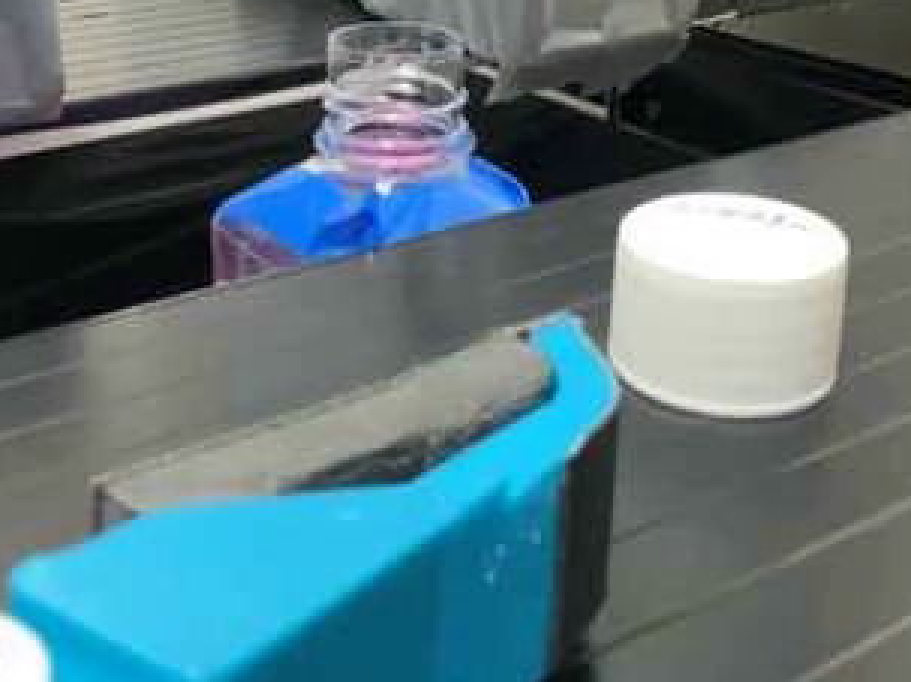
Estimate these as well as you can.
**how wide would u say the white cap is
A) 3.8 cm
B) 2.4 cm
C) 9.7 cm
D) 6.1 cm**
A

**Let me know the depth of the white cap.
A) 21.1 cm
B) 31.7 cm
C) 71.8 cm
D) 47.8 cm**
A

